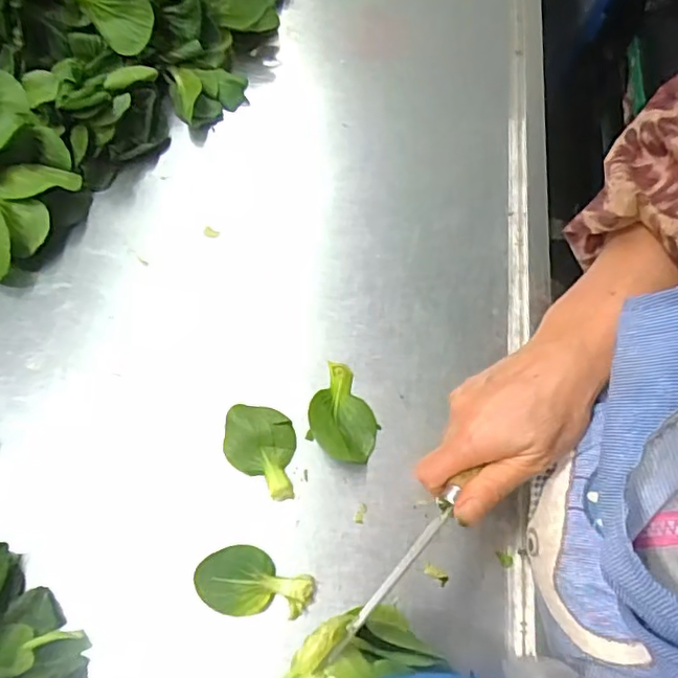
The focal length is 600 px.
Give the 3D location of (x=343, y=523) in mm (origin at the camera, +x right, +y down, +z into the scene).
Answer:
(3, 131, 424)

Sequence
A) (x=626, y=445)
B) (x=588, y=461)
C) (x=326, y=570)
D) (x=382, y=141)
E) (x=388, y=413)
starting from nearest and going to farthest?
(x=626, y=445) < (x=588, y=461) < (x=326, y=570) < (x=388, y=413) < (x=382, y=141)

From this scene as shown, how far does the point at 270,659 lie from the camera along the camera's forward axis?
0.389m

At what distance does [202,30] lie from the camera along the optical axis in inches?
21.64

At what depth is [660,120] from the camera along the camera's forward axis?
34.1cm

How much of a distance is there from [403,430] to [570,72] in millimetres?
1197

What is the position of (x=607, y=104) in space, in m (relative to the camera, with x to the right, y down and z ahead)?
(0.610, -0.534, 1.359)

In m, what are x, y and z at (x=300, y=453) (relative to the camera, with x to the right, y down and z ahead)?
(-0.028, 0.085, 0.443)

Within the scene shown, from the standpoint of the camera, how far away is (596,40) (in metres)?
1.283

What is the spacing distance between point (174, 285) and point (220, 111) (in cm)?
18.0

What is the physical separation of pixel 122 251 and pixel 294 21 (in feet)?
0.998

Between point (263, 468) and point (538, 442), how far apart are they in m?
0.201

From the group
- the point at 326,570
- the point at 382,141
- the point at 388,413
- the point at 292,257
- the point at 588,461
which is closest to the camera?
the point at 588,461

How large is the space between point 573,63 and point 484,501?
129.1 centimetres

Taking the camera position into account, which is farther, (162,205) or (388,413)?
(162,205)

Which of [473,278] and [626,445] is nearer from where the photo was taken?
[626,445]

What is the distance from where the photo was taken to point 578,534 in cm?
32.4

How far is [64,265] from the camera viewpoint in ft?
1.628

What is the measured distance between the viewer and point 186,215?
20.36 inches

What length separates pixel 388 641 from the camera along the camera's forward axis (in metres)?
0.316

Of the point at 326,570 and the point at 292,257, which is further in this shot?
the point at 292,257

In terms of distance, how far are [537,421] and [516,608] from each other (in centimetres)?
15.9

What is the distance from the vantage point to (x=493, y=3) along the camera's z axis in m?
0.706
